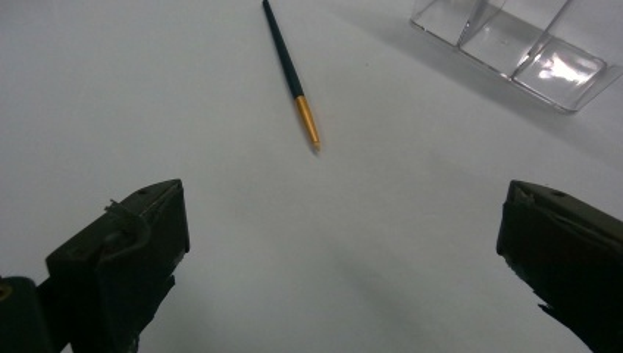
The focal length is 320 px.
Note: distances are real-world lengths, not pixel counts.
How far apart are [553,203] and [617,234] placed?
0.043 ft

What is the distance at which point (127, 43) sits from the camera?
24.4 cm

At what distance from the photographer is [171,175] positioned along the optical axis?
0.631ft

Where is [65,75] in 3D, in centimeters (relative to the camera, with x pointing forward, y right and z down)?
(23.2, -18.0, -7.3)

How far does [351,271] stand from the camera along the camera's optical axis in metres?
0.164

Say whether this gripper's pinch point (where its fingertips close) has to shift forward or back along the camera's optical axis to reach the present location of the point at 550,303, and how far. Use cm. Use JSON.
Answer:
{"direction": "back", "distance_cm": 4.0}

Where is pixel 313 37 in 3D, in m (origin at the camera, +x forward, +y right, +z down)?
(0.238, 0.002, -0.104)

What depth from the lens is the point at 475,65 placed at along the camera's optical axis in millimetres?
220

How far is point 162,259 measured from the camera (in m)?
0.073

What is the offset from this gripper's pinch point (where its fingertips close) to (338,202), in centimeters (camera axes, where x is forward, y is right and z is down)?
(6.8, 0.7, 0.8)

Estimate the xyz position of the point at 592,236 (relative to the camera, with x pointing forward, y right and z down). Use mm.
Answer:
(64, 57, 12)

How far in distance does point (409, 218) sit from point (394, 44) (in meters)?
0.131

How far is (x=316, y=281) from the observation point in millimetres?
162

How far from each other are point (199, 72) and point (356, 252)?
0.165 m

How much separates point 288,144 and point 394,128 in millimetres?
67

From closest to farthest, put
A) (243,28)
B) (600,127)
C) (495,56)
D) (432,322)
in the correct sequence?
(432,322) → (600,127) → (495,56) → (243,28)

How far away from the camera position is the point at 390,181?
185mm

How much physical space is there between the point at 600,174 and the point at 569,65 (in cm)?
7.1

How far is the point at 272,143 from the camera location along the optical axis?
20.0cm

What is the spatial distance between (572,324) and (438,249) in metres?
0.100

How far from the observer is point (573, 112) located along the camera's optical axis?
200mm

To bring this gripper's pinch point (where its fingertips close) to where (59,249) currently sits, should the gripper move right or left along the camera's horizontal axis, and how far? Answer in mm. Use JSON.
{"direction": "left", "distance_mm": 55}

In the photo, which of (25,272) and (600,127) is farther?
(600,127)

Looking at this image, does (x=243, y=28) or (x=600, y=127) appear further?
(x=243, y=28)

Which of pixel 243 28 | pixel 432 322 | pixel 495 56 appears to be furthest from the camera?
pixel 243 28

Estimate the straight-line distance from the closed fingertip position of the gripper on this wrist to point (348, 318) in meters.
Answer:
0.076

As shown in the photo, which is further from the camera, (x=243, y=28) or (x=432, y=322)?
(x=243, y=28)
